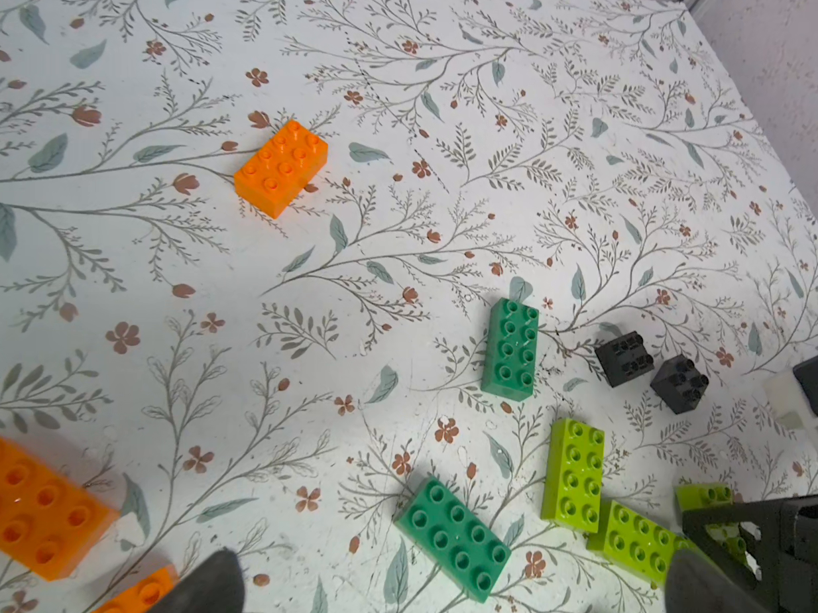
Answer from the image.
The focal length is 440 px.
If you had to nudge the lime brick at pixel (577, 445) into the gripper's reach, which direction, left or right, in the camera frame would you nudge it? -> left
A person stands opposite the camera, facing it. Is 'reach right from the lime brick at pixel (577, 445)' the right advice for getting the orange lego brick at pixel (2, 494)? -> yes
Which way, right or left, should the orange lego brick at pixel (2, 494) be pushed, as seen from the camera, to bring it to the middle of the picture? -> right
